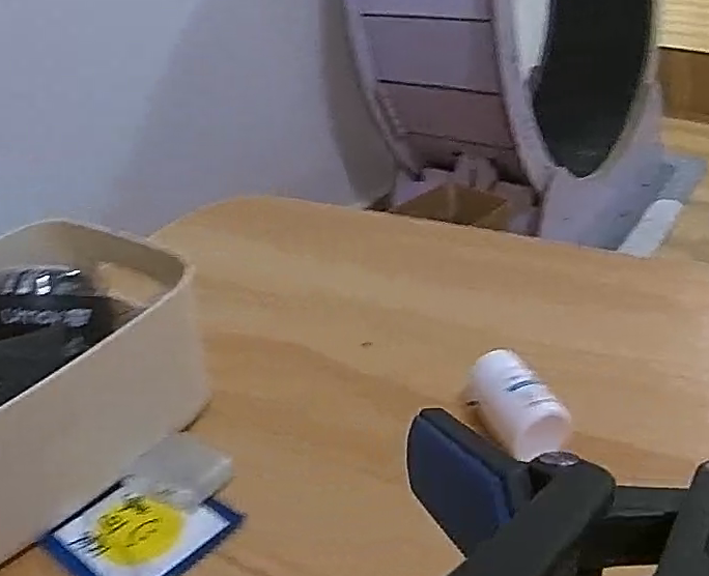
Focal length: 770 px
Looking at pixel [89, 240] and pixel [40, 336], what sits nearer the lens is pixel [40, 336].
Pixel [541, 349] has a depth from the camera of 0.331 metres.
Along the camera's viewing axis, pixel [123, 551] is 0.251 metres out.
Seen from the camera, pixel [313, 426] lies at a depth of 0.307 metres.
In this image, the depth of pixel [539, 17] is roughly 1.499 metres.
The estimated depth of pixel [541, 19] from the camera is 1.508 metres.
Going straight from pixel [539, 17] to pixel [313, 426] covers 1.395 metres.
